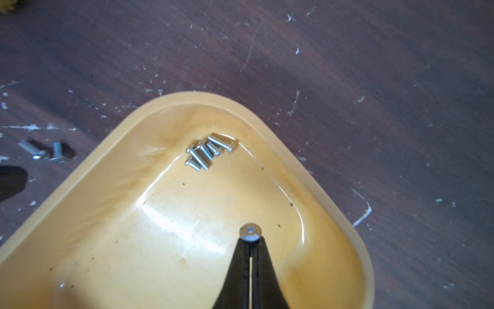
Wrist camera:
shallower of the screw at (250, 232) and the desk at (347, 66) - the screw
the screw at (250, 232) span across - 1.2 cm
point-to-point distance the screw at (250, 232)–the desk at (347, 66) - 14.7 cm
